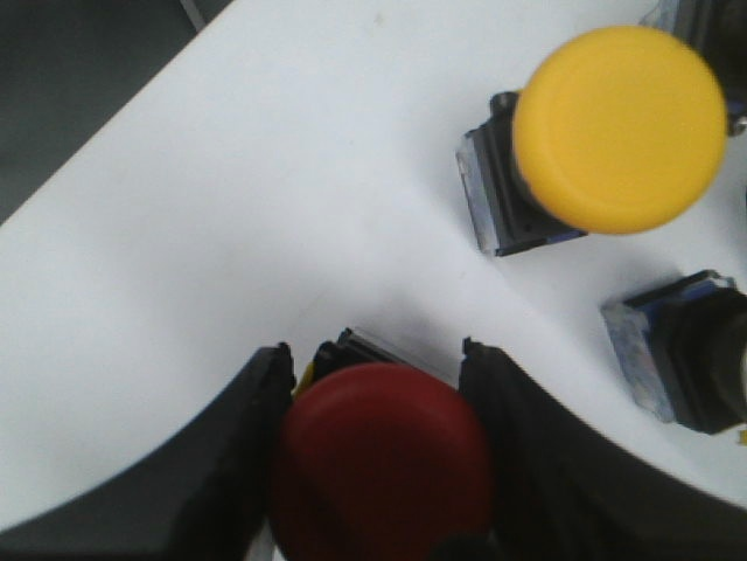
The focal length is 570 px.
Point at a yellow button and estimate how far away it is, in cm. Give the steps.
Location: (621, 116)
Opposite edges: (514, 130), (725, 130)
Span in the image = 725 - 514 = 211 px
Real span ≈ 3.7 cm
Distance from the camera = focal length * real span / span in the image = 570 * 3.7 / 211 = 10.0 cm
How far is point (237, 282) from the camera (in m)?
0.174
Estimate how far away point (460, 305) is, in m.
0.176
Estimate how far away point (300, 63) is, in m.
0.177
